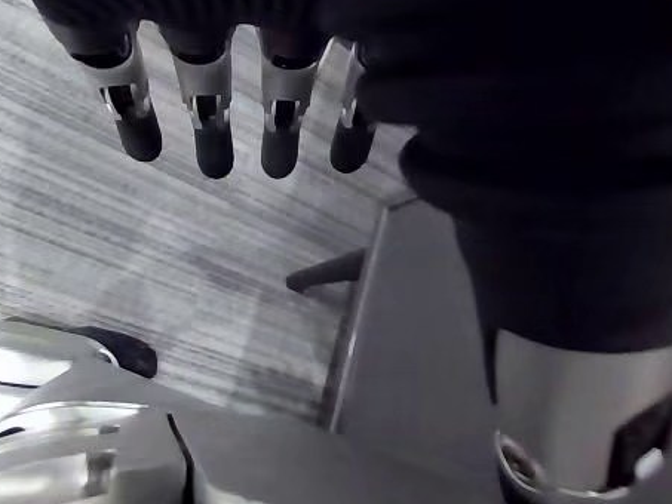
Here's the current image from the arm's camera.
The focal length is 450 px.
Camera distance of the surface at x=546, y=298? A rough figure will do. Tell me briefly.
Around 64 mm.
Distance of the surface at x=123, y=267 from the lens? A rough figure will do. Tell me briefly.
Approximately 588 mm.
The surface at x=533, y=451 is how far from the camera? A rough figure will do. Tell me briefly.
It's 85 mm away.
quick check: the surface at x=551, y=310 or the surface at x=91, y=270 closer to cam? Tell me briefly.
That's the surface at x=551, y=310.
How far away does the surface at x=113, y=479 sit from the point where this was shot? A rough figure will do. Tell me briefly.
79 mm.
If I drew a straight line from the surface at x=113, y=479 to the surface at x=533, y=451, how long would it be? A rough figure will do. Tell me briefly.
The distance is about 76 mm.
